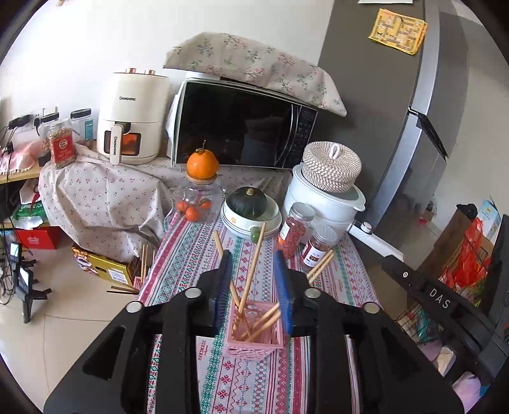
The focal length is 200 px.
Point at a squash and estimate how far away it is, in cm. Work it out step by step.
Position in the image: (248, 202)
Edge pixels: (231, 193), (265, 210)
Size in pixels = sqrt((265 - 231)^2 + (210 - 193)^2) = 38 px
Real size: about 10.1 cm
Distance = focal length * real size / size in pixels = 200 * 10.1 / 38 = 53.2 cm
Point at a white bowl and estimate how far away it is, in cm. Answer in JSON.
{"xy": [271, 216], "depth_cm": 53.6}
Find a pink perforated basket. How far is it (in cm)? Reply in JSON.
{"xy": [266, 350], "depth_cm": 23.3}
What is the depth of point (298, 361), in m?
0.28
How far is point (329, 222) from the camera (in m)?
0.49
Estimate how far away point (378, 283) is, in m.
0.93
